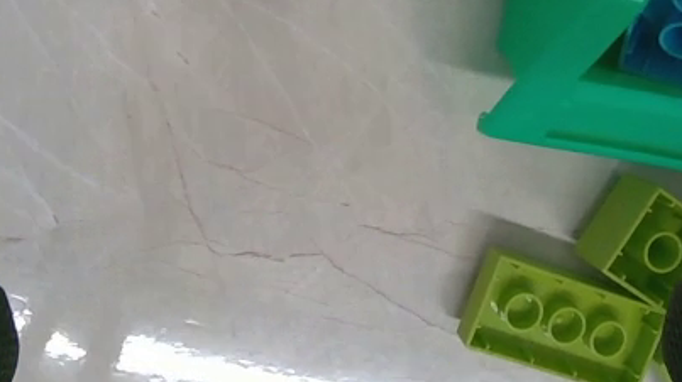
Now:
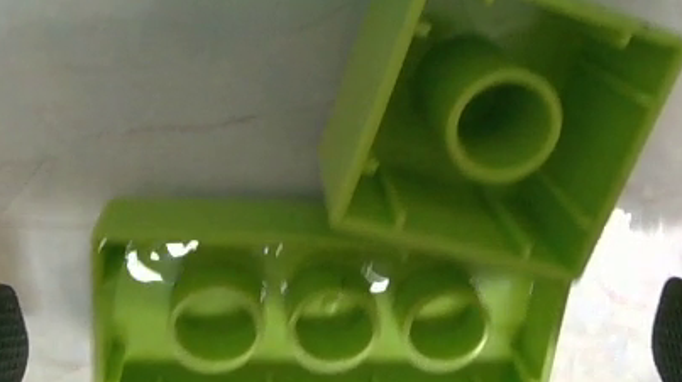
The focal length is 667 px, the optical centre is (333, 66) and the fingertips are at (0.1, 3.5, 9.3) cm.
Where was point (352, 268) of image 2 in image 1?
[573, 303]
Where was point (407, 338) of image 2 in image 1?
[591, 342]
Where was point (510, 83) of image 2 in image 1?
[668, 236]
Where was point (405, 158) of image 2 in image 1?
[630, 254]
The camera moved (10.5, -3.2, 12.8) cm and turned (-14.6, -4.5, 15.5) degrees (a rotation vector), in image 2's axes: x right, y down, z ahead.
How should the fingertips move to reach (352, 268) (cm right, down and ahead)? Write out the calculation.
Match in image 1: (573, 303)
Lens distortion: small
Corrected for the turn = (573, 303) rotated by (14.6, 4.5, -15.5) degrees = (654, 53)
Disparity in x = 654 − 352 = 302 px
Pixels from centre = 654 − 333 = 321 px
Depth = (focal length × move right − pixels from centre × move ahead) ÷ disparity = (667 × 10.5 − 321 × 12.8) ÷ 302 = (7003.5 − 4108.8) ÷ 302 = 2894.7 ÷ 302 = 9.6 cm
Right of the camera = (x − centre x) × depth ÷ focal length = (352 − 333) × 9.6 ÷ 667 = 0.3 cm
Down from the camera = (y − centre y) × depth ÷ focal length = (268 − 66) × 9.6 ÷ 667 = 2.9 cm
From the fingertips = (right, down, depth) − fingertips = (0.3, 2.9, 9.6) − (0.1, 3.5, 9.3) = (0.2, -0.6, 0.3) cm
Between the fingers? maybe
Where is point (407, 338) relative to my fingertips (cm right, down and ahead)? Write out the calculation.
Match in image 1: (591, 342)
Lens distortion: small
Corrected for the turn = (591, 342) rotated by (14.6, 4.5, -15.5) degrees = (678, 84)
Disparity in x = 678 − 407 = 271 px
Pixels from centre = 678 − 333 = 345 px
Depth = (focal length × move right − pixels from centre × move ahead) ÷ disparity = (667 × 10.5 − 345 × 12.8) ÷ 271 = (7003.5 − 4416) ÷ 271 = 2587.5 ÷ 271 = 9.5 cm
Right of the camera = (x − centre x) × depth ÷ focal length = (407 − 333) × 9.5 ÷ 667 = 1.1 cm
Down from the camera = (y − centre y) × depth ÷ focal length = (338 − 66) × 9.5 ÷ 667 = 3.9 cm
From the fingertips = (right, down, depth) − fingertips = (1.1, 3.9, 9.5) − (0.1, 3.5, 9.3) = (1.0, 0.4, 0.2) cm
Between the fingers? yes
